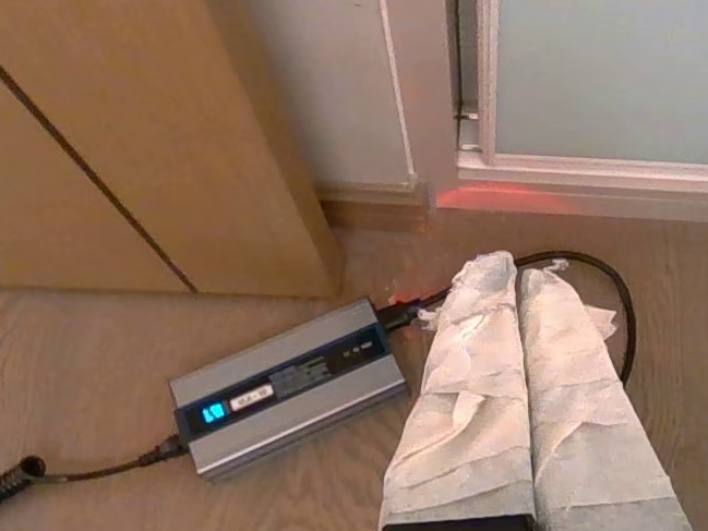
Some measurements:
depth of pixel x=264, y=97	55 centimetres
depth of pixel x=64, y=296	90 centimetres
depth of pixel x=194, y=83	50 centimetres
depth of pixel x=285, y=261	74 centimetres
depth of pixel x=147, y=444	80 centimetres
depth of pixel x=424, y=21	60 centimetres
